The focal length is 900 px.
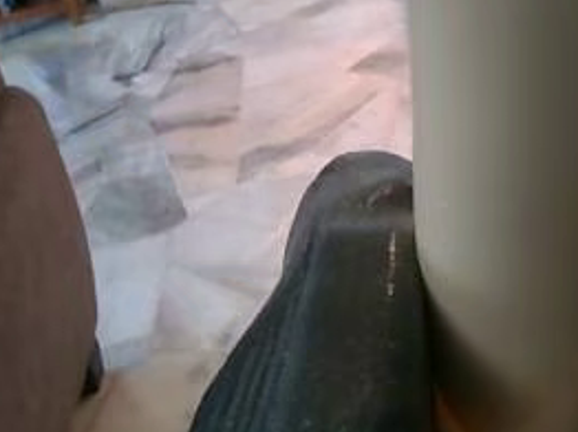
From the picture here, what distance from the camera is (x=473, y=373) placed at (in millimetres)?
70

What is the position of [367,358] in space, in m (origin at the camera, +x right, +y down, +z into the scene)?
(0.006, 0.010, 0.063)

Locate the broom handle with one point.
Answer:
(561, 51)

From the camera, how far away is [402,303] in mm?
67

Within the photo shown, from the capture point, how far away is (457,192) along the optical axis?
6.2cm

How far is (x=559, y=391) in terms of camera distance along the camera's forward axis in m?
0.068

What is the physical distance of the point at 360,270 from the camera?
6.9 cm

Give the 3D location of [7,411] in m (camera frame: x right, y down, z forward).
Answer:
(-0.269, 0.189, 0.968)

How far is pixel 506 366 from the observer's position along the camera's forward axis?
68 millimetres

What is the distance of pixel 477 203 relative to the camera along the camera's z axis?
0.061 meters

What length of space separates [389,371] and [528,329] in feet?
0.036

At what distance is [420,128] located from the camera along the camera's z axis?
0.063 m
